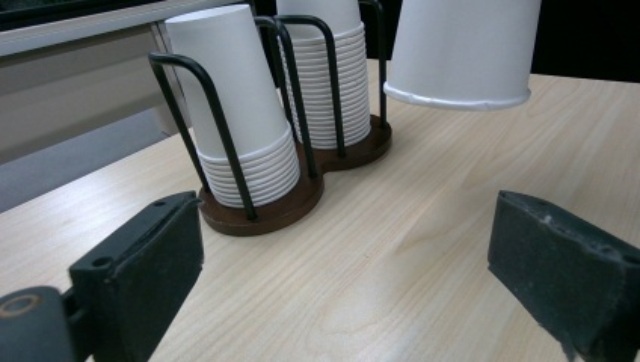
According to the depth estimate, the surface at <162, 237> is 7.2 cm from the camera.
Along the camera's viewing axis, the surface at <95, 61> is 127.0 cm out.
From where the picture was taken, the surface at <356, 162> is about 29.6 cm away.
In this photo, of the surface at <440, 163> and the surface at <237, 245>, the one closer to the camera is the surface at <237, 245>.
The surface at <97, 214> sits 29.4 cm from the camera.
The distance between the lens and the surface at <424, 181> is 26.8 cm.
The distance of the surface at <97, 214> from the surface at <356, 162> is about 23.9 cm.
